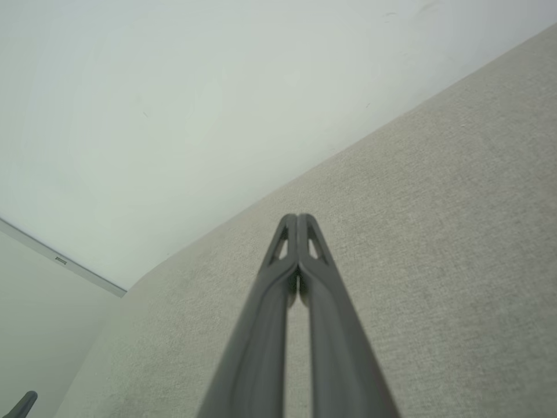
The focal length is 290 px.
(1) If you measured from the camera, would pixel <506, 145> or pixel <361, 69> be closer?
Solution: Pixel <506, 145>
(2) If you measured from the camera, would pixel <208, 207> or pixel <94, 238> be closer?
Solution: Pixel <208, 207>
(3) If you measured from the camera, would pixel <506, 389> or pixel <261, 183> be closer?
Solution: Pixel <506, 389>
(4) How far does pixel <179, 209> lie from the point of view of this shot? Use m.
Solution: Approximately 0.778 m
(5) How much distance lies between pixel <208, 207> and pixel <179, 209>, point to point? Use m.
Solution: Approximately 0.084 m
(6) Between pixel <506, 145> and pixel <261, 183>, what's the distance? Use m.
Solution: Approximately 0.515 m
